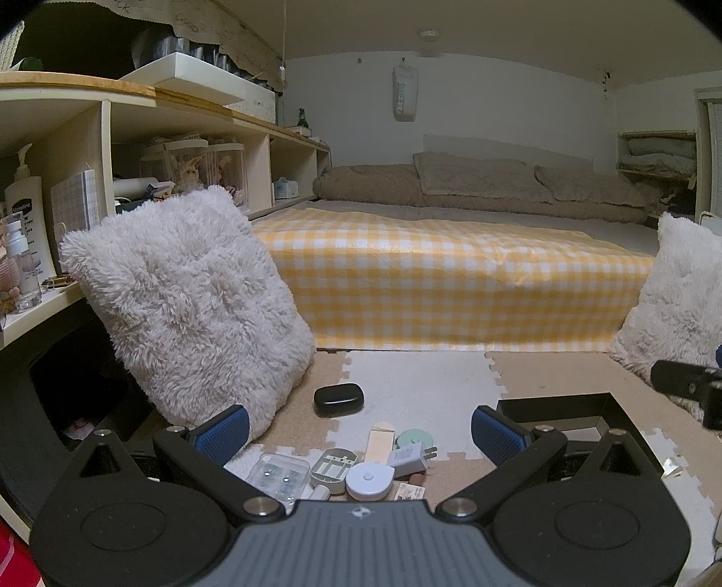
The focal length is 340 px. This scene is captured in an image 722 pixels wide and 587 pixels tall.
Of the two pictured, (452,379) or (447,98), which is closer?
(452,379)

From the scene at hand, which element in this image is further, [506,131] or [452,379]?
[506,131]

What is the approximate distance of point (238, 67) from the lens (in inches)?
43.61

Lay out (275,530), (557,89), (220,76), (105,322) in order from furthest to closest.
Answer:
(557,89) → (220,76) → (105,322) → (275,530)

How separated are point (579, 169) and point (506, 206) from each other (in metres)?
0.870

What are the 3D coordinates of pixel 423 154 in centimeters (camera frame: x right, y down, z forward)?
(37.0, -101.5, 175.2)

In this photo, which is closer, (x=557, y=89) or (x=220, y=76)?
(x=220, y=76)

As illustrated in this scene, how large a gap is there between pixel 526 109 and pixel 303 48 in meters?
1.424

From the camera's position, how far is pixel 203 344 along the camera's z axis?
396mm

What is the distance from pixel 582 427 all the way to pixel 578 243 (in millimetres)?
512

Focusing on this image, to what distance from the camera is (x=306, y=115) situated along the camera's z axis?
1.762 m

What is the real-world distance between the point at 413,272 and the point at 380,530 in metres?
0.574

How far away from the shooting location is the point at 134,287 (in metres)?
0.325

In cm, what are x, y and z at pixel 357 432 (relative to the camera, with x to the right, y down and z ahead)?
(-0.4, 15.4, 48.7)

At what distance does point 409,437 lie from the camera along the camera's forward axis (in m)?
0.456

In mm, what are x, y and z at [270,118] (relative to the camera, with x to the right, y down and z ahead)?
(-290, -678, 905)

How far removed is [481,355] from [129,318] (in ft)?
2.069

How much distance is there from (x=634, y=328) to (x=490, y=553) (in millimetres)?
779

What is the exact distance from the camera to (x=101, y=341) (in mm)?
542

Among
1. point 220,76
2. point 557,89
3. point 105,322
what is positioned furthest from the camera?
point 557,89

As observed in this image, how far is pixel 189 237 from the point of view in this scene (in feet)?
1.326

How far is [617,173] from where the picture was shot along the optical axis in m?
1.655

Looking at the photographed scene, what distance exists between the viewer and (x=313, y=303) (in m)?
0.669
